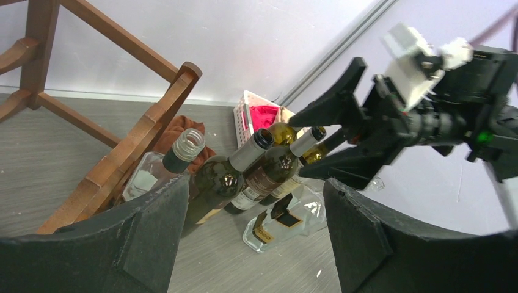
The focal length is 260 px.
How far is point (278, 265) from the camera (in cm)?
61.0
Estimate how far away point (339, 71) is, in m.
0.925
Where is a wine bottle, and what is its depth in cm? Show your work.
Location: (216, 182)
Endpoints: (204, 163), (236, 195)
Apparent size = sqrt((236 - 204)^2 + (195 - 163)^2) = 45 px
Real size: about 6.8 cm
Depth = focal length * real size / apparent size = 260 * 6.8 / 45 = 39.3 cm
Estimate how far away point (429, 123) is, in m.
0.294
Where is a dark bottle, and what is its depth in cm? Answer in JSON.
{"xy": [328, 144], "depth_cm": 56.6}
